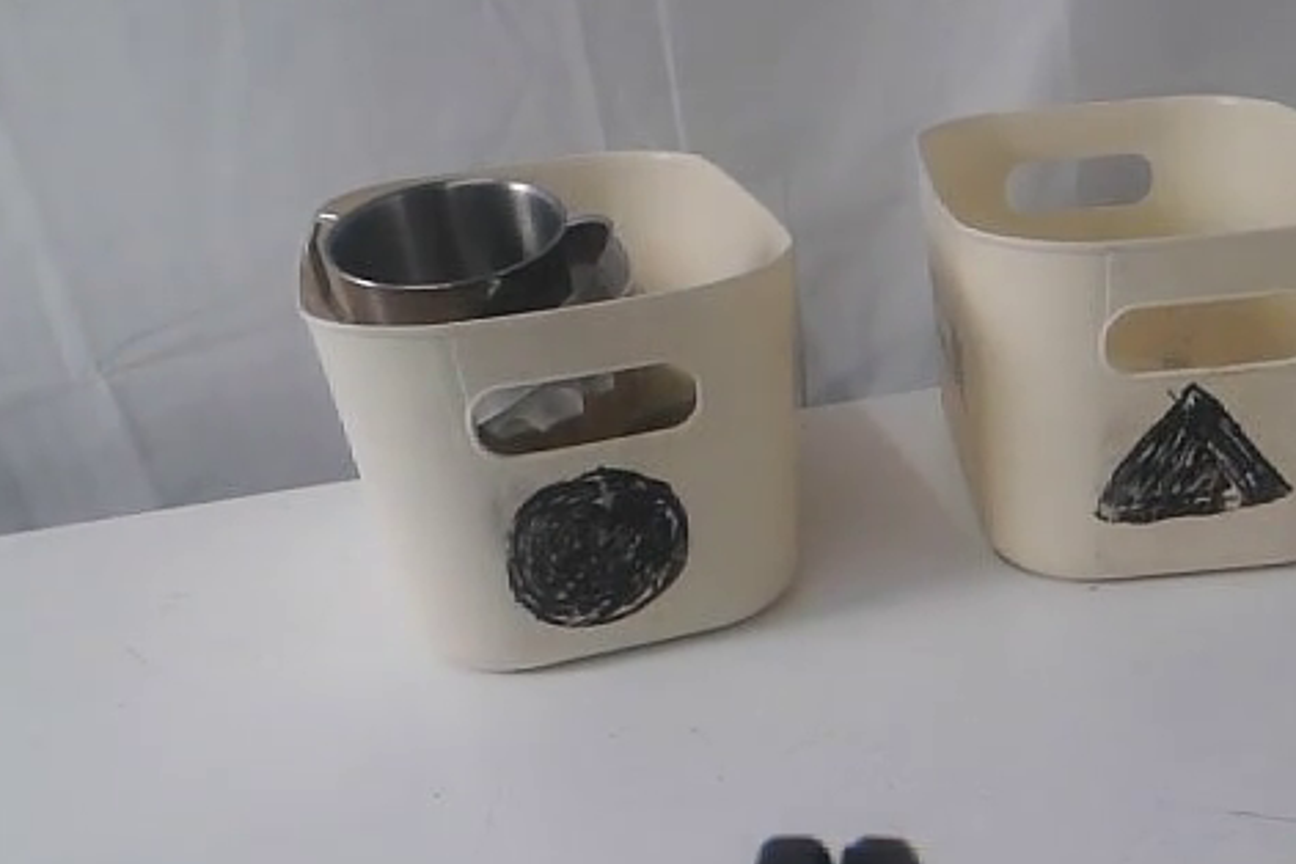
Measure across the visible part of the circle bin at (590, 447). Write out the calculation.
Real size ≈ 16.0 cm
Edges: (353, 451), (794, 359)
Size in pixels = √((794 - 353)² + (451 - 359)²) = 450 px
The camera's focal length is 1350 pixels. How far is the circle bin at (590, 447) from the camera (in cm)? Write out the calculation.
Depth = focal length · real size / size in pixels = 1350 · 16.0 / 450 = 48.0 cm
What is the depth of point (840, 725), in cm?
47.8
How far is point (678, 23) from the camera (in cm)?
70.2
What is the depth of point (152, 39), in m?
0.662
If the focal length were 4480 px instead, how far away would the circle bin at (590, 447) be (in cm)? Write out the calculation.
Depth = focal length · real size / size in pixels = 4480 · 16.0 / 450 = 159.3 cm
